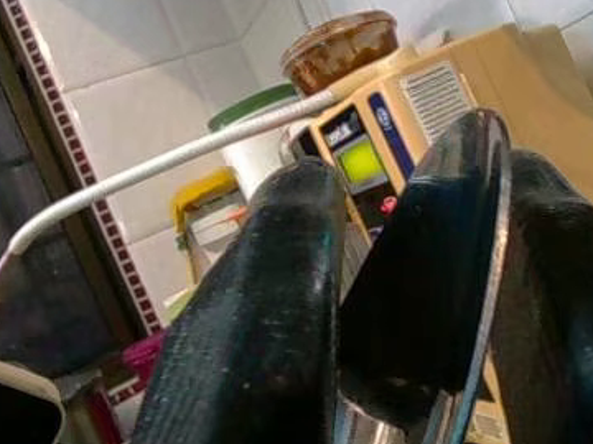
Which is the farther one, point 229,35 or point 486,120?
point 229,35

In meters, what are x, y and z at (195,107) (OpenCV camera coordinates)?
(-0.151, -0.174, 1.001)

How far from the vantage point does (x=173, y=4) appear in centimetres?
100.0

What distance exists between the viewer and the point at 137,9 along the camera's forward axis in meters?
0.987

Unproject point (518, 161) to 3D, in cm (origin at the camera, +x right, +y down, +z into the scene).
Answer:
(2.9, -0.8, 8.3)

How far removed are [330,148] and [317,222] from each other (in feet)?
1.429

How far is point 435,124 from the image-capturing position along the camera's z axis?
392mm

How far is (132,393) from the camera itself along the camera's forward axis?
0.865 metres

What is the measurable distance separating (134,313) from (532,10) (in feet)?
2.250

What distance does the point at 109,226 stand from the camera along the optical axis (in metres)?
0.955

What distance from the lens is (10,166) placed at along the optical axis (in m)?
1.014

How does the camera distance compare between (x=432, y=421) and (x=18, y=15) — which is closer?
(x=432, y=421)

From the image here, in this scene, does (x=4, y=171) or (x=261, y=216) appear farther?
(x=4, y=171)

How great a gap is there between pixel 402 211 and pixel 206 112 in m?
0.947

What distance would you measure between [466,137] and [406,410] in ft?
0.112

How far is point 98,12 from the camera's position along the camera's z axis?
3.197 ft

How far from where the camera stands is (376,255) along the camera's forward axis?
0.084 meters
